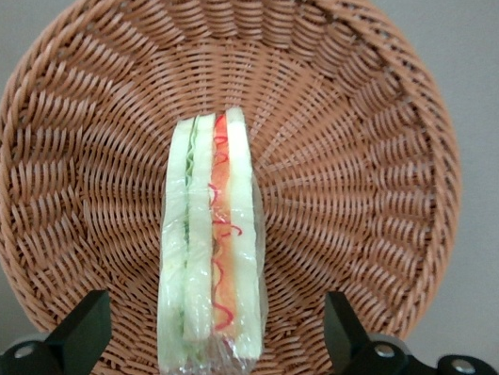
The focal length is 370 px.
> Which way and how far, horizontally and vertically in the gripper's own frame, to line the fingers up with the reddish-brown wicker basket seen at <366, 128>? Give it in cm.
Move the gripper 9.7 cm to the right and 7.2 cm up.
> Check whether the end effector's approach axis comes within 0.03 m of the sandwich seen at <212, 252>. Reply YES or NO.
YES
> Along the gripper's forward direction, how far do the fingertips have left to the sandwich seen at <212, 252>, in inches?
Around 0.7 in to go.
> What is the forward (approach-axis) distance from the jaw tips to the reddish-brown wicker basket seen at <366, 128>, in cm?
Roughly 10.5 cm.
